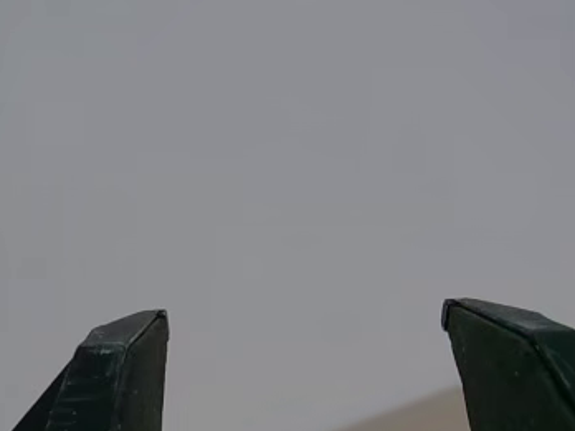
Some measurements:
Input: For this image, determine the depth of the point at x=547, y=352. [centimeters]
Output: ~7.5 centimeters
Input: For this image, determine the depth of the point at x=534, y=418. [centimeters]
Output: ~7.5 centimeters
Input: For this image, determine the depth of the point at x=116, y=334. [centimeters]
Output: ~8.2 centimeters
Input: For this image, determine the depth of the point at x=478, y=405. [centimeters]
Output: ~9.3 centimeters
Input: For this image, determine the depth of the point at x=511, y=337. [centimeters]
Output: ~8.2 centimeters
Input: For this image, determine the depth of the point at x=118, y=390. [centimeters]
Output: ~6.8 centimeters
